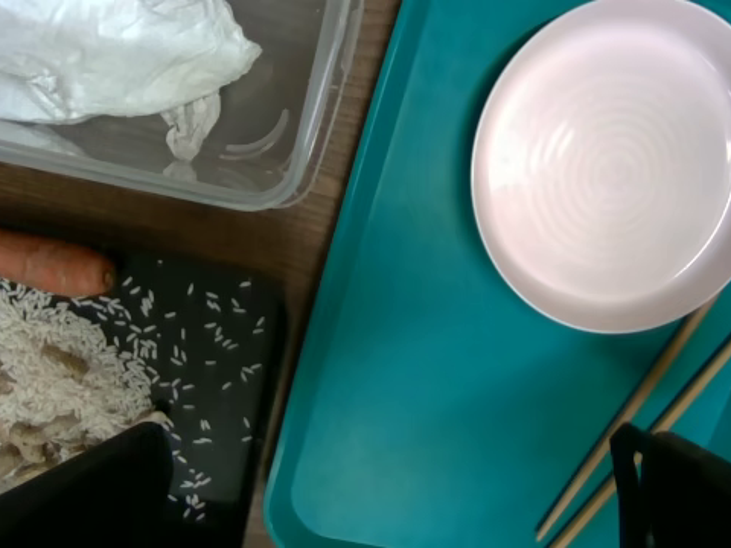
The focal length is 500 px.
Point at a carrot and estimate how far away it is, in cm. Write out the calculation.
Location: (57, 267)
Edge pixels: (10, 279), (20, 233)
Span in pixels = sqrt((20 - 10)^2 + (279 - 233)^2) = 47 px
True span ≈ 2.4 cm
Depth = focal length * true span / span in pixels = 500 * 2.4 / 47 = 25.5 cm
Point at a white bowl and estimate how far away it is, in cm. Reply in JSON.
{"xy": [628, 159], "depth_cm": 29.2}
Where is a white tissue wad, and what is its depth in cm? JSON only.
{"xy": [69, 61], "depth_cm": 21.7}
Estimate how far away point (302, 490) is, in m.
0.314
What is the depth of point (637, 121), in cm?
28.8
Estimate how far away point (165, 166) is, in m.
0.247
